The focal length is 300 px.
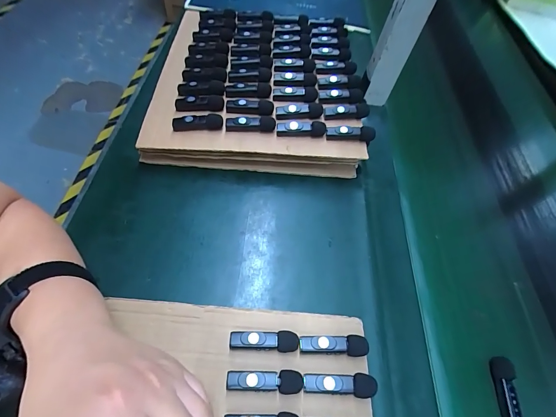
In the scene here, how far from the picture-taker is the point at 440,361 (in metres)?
0.32

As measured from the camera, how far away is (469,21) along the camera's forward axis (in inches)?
34.60

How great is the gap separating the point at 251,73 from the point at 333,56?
0.14 m

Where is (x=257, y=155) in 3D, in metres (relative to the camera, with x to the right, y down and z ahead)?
(-0.027, -0.070, 0.402)

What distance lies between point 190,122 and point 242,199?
0.12m

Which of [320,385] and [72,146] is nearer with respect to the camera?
[320,385]

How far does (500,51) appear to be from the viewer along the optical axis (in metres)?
0.88

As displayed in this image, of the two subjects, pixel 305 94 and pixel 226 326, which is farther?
pixel 305 94

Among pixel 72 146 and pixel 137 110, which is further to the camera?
pixel 72 146

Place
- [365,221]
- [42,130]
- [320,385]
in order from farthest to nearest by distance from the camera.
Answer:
1. [42,130]
2. [365,221]
3. [320,385]

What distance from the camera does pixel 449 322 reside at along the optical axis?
1.128ft

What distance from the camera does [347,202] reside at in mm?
405

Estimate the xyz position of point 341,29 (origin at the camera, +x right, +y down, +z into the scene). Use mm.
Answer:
(109, -309, 526)

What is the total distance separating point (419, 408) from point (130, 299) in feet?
0.98

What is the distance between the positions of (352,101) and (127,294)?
378 millimetres

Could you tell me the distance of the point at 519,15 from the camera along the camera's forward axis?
76.0cm

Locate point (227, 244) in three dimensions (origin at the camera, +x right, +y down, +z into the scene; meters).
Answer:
(-0.060, 0.043, 0.362)

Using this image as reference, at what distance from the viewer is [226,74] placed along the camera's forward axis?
451 mm

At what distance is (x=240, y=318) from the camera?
311mm

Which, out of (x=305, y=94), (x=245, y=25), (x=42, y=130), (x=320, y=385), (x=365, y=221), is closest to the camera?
(x=320, y=385)

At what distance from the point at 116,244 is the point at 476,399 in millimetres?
414

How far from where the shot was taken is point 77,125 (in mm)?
1358

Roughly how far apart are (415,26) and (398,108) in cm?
13.3
